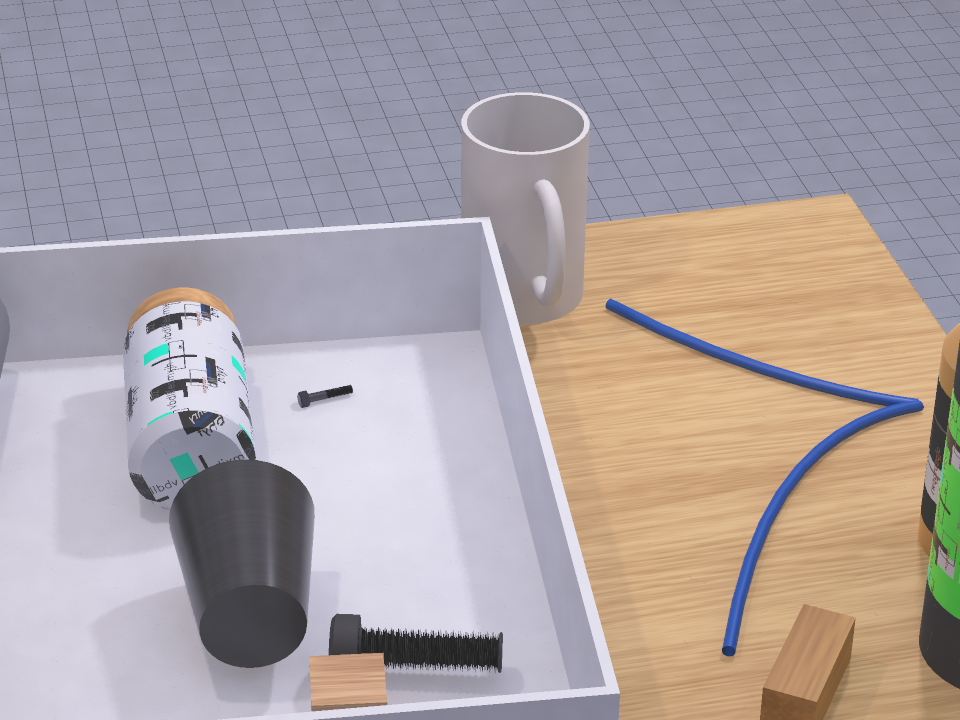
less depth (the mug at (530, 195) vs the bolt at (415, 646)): bolt
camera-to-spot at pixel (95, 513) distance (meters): 1.33
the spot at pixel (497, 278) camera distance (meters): 1.39
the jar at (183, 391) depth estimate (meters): 1.31
